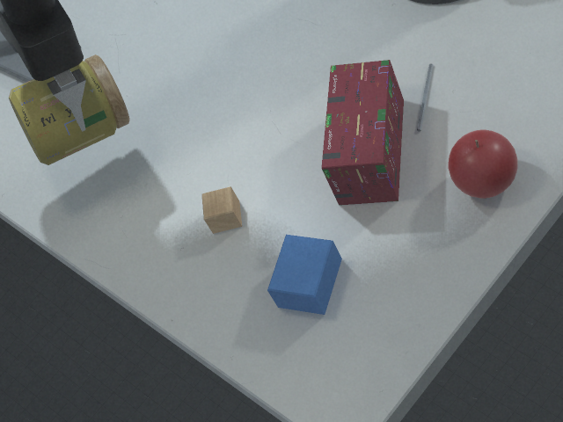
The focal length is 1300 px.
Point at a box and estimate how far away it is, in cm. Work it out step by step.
Position in the image: (363, 133)
Edges: (358, 203), (366, 63)
Size in pixels = √((366 − 358)² + (203 − 63)²) = 140 px
Real size ≈ 14.2 cm
Distance from the camera = focal length × real size / size in pixels = 1300 × 14.2 / 140 = 131.9 cm
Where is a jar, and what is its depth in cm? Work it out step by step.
Position in the image: (59, 121)
Edges: (23, 130), (116, 86)
Size in pixels = √((116 − 23)² + (130 − 86)²) = 103 px
Real size ≈ 10.3 cm
Distance from the camera = focal length × real size / size in pixels = 1300 × 10.3 / 103 = 130.0 cm
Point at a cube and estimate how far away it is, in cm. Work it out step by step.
Position in the image: (222, 210)
Edges: (216, 190), (226, 230)
Size in pixels = √((226 − 216)² + (230 − 190)²) = 41 px
Real size ≈ 4.3 cm
Distance from the camera = focal length × real size / size in pixels = 1300 × 4.3 / 41 = 136.3 cm
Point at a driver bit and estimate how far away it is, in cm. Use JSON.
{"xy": [425, 98], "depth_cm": 135.0}
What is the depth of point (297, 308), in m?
1.259
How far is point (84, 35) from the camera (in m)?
1.543
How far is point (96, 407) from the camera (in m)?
2.214
